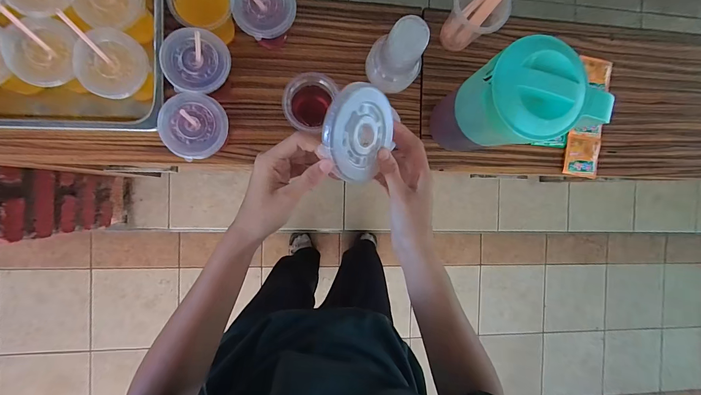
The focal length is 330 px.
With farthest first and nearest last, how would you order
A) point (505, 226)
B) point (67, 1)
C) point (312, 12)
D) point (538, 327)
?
point (538, 327) > point (505, 226) > point (312, 12) > point (67, 1)

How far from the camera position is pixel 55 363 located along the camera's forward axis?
3.689ft

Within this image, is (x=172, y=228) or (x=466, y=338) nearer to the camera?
(x=466, y=338)

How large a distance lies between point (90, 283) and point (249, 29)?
44.90 inches

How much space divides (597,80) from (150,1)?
2.577 feet

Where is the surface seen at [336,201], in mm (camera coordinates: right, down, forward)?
(-51, 14, 1183)

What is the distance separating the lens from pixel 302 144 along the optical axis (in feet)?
0.954

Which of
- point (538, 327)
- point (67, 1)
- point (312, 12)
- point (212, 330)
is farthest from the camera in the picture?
point (538, 327)

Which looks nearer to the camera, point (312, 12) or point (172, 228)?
point (312, 12)

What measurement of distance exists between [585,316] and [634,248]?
1.213 feet

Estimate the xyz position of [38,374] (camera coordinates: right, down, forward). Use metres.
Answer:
(-1.054, 0.595, 1.113)

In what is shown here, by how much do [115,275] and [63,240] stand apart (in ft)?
0.697

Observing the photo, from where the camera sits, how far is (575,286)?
140.3 centimetres

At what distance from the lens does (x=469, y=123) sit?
0.454 metres

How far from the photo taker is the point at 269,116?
0.593 m

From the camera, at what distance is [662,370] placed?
57.28 inches

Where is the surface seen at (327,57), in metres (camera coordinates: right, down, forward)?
(-0.041, -0.251, 0.592)

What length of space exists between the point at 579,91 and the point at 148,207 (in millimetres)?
1186

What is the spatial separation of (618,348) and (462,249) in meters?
0.842

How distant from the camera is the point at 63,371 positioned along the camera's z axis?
1.128 metres

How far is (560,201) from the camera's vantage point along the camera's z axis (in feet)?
4.195

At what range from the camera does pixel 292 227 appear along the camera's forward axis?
115.2cm

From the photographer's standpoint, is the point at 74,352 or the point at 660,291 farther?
the point at 660,291
